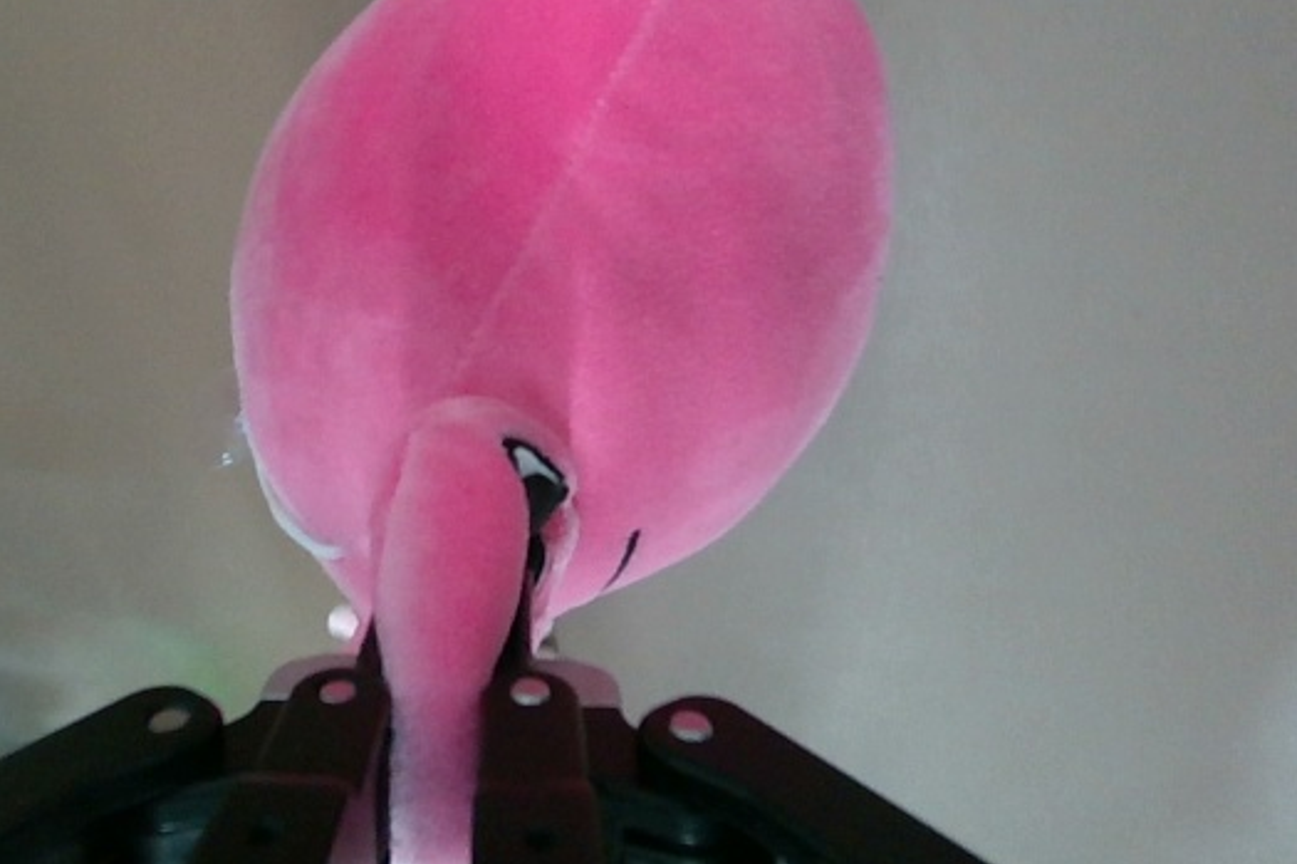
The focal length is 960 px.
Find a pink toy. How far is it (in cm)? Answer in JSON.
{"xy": [568, 209], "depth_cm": 16.7}
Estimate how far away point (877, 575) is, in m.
0.494
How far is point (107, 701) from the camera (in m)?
0.831
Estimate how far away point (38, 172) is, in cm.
47.5
